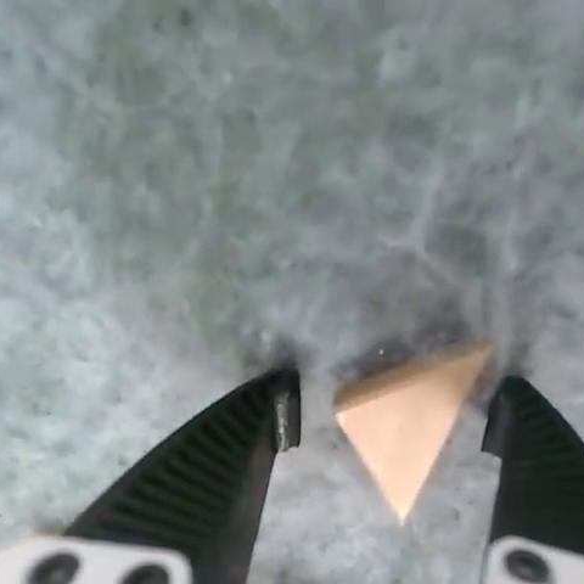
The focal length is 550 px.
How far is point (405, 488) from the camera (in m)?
0.122
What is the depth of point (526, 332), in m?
0.111
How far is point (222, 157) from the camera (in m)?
0.101
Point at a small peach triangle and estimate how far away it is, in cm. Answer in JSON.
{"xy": [406, 427], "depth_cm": 11.4}
